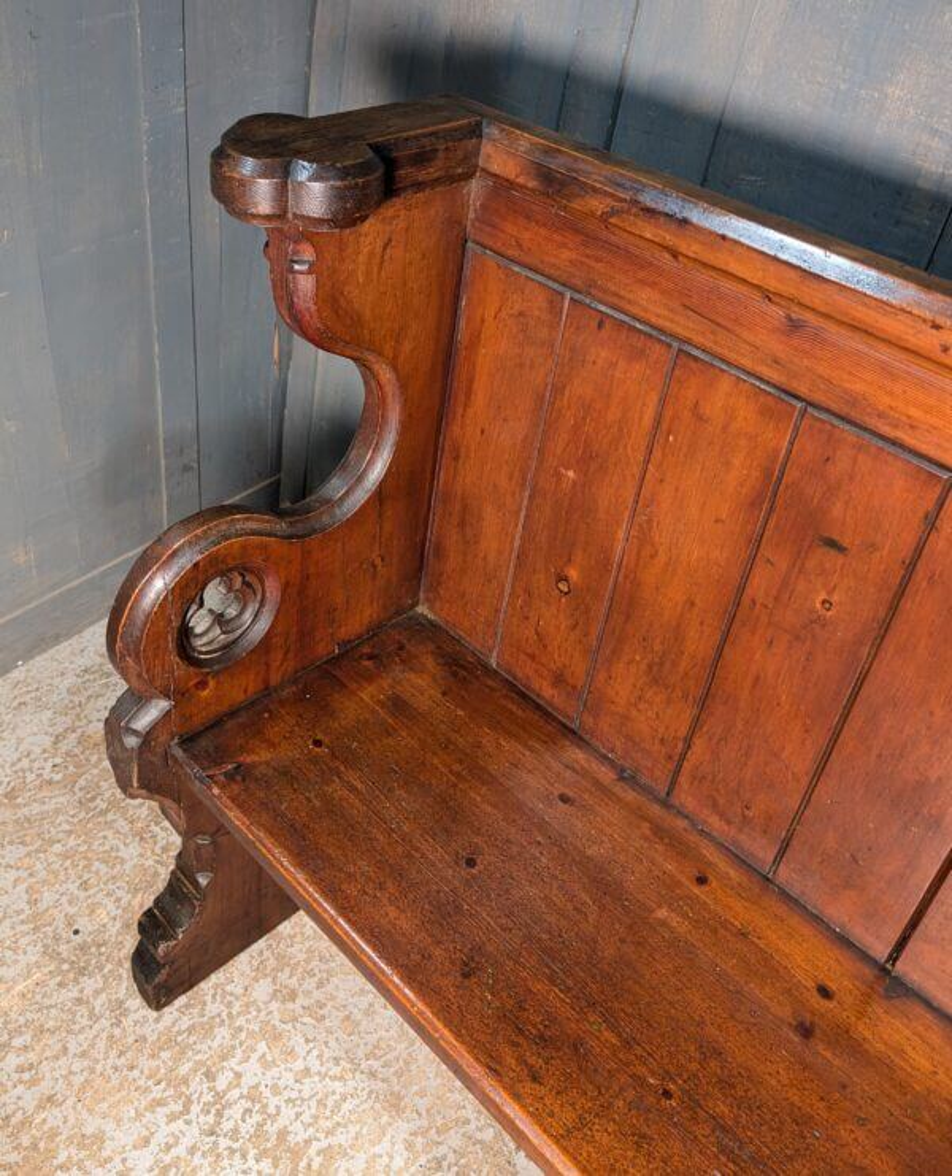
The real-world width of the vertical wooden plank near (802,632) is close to 0.12 m.
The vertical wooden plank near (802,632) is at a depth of 1.57 m.
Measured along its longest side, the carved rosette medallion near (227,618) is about 0.11 m.
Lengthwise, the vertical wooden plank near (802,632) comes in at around 0.37 m.
